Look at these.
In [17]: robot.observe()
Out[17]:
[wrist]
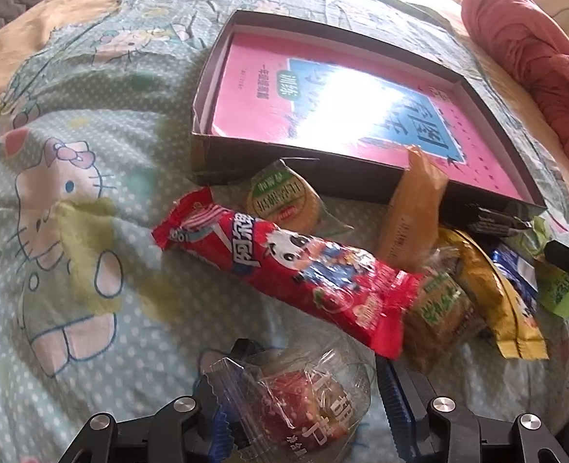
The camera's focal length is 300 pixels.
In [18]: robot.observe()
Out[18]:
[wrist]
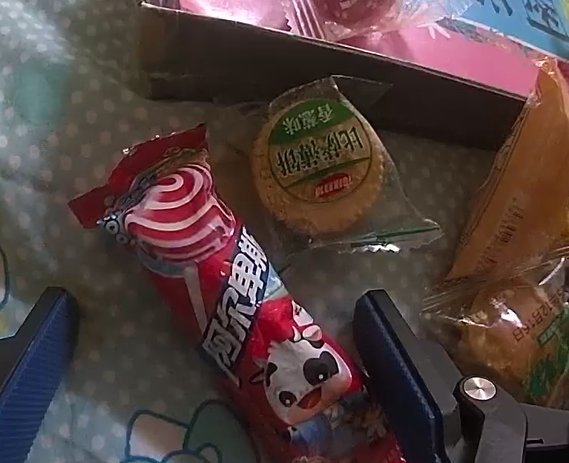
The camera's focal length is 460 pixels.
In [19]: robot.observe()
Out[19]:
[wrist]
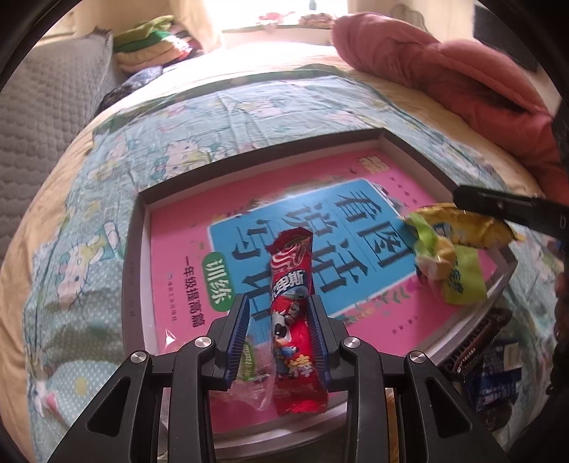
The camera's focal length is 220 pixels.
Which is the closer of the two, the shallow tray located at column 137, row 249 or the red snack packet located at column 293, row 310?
red snack packet
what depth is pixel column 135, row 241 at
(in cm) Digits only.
15.8
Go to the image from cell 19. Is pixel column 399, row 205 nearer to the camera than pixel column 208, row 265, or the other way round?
pixel column 208, row 265
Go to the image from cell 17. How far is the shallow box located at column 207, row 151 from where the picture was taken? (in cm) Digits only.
14.8
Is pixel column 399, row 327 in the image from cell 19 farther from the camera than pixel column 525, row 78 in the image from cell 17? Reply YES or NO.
NO
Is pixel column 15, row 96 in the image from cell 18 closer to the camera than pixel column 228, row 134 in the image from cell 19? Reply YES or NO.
YES
